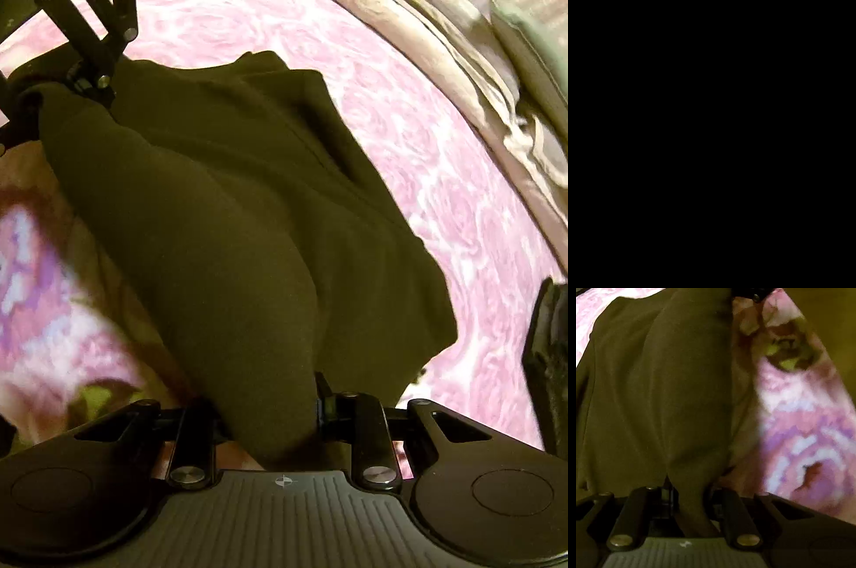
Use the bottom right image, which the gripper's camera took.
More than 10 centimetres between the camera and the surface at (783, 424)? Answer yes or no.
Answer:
Yes.
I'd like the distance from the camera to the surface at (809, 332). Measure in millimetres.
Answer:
About 206 millimetres.
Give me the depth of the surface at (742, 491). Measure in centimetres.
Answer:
About 17.9 centimetres.
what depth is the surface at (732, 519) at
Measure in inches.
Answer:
About 2.9 inches.
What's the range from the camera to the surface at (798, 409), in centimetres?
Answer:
About 18.7 centimetres.
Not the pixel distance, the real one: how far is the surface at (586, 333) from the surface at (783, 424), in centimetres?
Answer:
About 37.6 centimetres.
